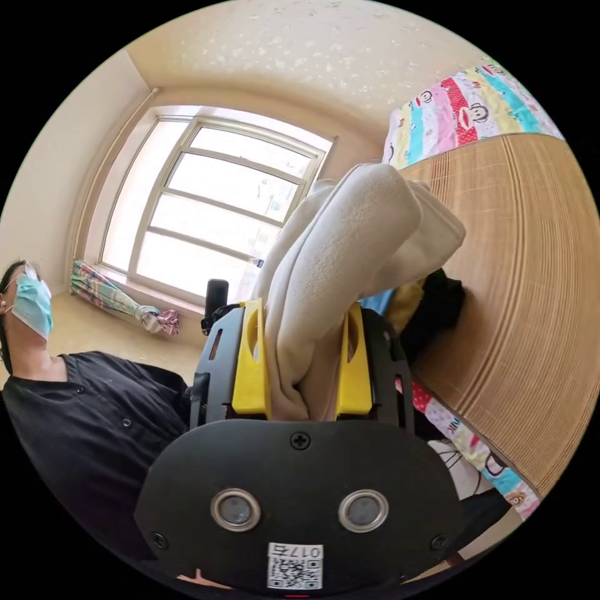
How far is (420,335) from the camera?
38.5 cm

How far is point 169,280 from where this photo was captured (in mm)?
1412

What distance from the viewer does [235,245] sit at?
4.866 feet

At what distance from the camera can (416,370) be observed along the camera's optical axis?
435 mm

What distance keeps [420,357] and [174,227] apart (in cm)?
199.7

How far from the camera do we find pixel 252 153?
1.268 m

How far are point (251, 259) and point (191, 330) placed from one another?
0.880 metres

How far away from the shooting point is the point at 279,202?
144.6 centimetres

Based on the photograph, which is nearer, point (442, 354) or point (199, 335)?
point (442, 354)

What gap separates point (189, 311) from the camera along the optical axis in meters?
1.366

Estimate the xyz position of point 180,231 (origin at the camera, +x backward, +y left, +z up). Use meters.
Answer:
(-1.340, 1.134, 0.707)

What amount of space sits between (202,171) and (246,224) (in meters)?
0.739

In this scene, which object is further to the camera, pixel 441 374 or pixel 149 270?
pixel 149 270

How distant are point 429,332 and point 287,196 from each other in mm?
1585

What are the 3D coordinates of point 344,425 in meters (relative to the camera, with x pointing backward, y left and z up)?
(-0.049, -0.014, -0.038)

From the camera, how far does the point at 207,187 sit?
4.194ft

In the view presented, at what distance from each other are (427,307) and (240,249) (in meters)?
1.521

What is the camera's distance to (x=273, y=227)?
4.914ft

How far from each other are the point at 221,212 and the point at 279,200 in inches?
21.39

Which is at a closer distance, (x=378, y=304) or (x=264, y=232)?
(x=378, y=304)

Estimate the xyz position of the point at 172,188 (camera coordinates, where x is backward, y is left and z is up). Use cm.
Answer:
(-120.3, 125.1, 114.8)
